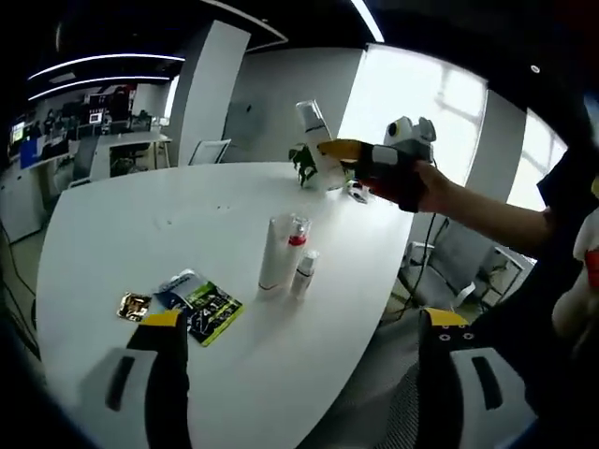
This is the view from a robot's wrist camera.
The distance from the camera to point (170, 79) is 345.9 cm.
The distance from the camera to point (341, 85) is 223.8 cm.
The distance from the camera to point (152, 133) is 211.5 cm.
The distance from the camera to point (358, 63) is 200.0 cm.
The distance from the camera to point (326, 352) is 29.9 cm.
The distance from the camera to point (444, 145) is 182.5 cm.
